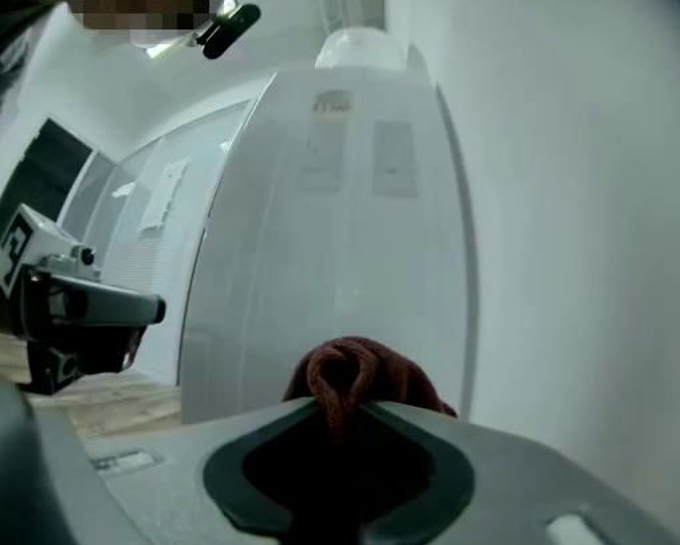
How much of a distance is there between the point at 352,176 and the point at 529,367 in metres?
0.27

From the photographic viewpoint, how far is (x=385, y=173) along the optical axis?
207mm

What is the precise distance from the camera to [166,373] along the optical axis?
38.13 inches

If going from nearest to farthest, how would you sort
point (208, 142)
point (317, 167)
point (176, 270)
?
point (317, 167), point (176, 270), point (208, 142)

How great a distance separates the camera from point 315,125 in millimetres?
235

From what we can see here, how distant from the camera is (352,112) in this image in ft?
0.78

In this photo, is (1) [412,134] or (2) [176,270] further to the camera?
(2) [176,270]

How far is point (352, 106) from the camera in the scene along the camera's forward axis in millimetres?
241

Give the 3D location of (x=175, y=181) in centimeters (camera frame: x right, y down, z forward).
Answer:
(-139.6, -80.6, 141.5)

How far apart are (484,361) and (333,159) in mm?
266

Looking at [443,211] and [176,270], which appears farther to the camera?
[176,270]

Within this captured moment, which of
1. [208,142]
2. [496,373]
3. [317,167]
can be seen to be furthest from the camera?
[208,142]

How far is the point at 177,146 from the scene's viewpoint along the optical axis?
63.28 inches

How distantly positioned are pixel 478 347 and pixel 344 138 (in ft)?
0.89

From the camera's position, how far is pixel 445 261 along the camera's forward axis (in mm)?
181

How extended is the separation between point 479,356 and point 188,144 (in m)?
2.52

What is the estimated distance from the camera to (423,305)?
6.94 inches

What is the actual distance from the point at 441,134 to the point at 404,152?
0.209 ft

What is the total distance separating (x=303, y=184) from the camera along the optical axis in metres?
0.21

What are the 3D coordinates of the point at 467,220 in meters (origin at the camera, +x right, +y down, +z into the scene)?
(0.130, -0.056, 0.188)

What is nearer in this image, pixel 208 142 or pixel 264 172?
pixel 264 172

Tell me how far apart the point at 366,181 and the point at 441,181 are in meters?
0.08

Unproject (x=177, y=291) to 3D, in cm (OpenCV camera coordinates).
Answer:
(-103.6, 10.0, 110.0)
